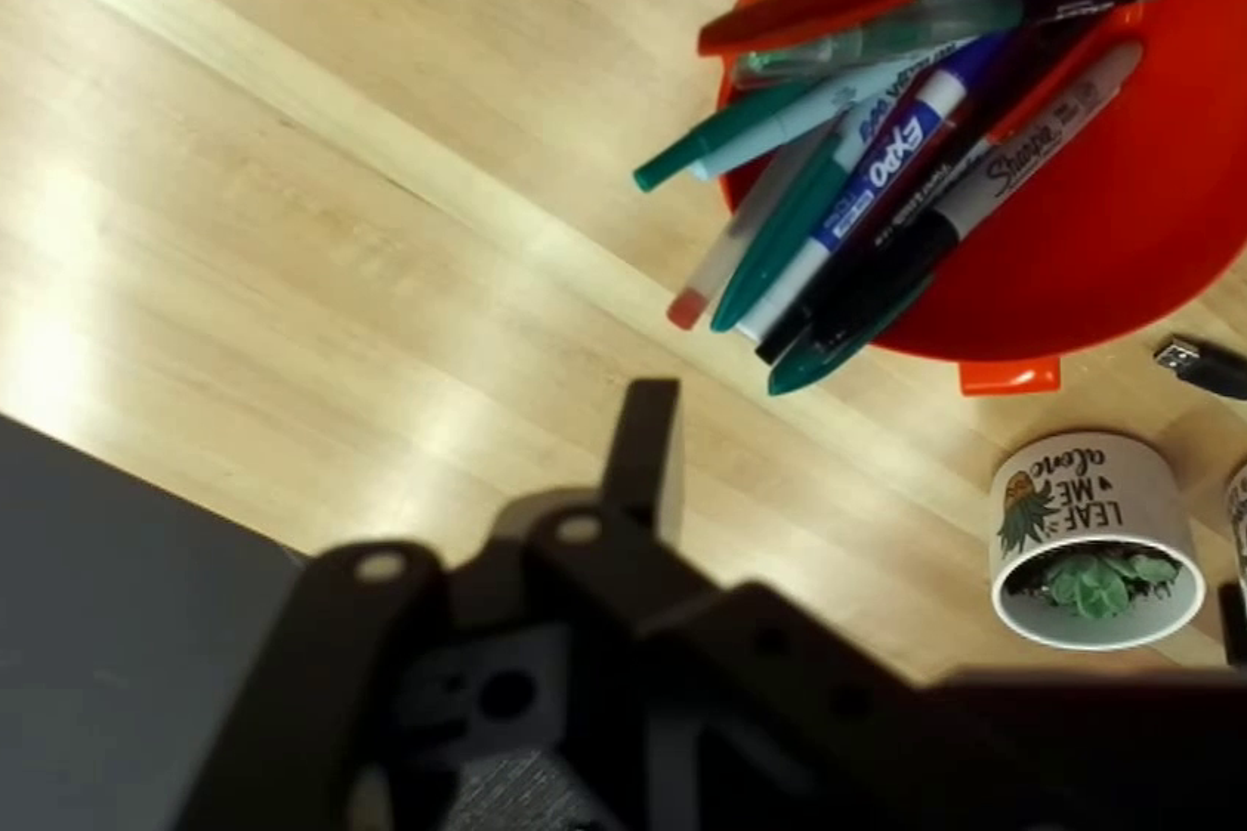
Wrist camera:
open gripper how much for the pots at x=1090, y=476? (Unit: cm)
7.5 centimetres

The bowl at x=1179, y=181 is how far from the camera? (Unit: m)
0.310 metres

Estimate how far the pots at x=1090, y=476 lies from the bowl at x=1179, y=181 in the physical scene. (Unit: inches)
6.0 inches

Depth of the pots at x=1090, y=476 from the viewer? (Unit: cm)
42.2 centimetres

